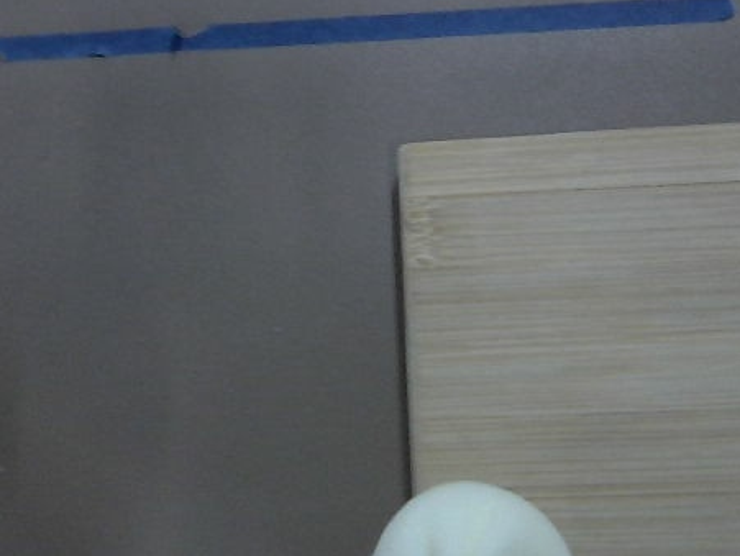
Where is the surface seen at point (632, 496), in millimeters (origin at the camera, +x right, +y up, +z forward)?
(76, -63, 218)

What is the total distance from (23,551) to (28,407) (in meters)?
0.04

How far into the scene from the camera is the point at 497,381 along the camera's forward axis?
0.741 ft

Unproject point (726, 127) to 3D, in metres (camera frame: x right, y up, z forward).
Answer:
(0.112, 0.048, 0.232)

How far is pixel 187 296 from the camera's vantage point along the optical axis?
0.839 feet

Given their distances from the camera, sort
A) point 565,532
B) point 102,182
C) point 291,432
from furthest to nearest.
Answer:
point 102,182 → point 291,432 → point 565,532

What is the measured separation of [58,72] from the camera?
0.903 feet

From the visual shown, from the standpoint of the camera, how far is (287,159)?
10.26 inches

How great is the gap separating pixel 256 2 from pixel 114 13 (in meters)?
0.05

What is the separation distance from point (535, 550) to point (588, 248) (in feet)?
0.32

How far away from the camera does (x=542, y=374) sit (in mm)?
225

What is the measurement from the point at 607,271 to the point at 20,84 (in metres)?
0.21

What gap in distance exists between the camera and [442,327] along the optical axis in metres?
0.23

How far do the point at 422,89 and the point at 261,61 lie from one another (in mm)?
58

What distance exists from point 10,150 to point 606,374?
215mm

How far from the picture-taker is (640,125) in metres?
0.25

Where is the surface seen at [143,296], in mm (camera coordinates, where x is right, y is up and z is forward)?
(-75, -6, 257)

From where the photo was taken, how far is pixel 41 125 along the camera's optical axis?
272mm

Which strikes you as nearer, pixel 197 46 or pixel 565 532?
pixel 565 532

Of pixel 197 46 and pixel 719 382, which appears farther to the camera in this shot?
pixel 197 46

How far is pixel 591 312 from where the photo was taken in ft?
0.74

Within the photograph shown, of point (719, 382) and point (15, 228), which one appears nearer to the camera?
point (719, 382)

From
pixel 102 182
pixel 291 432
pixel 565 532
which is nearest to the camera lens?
pixel 565 532
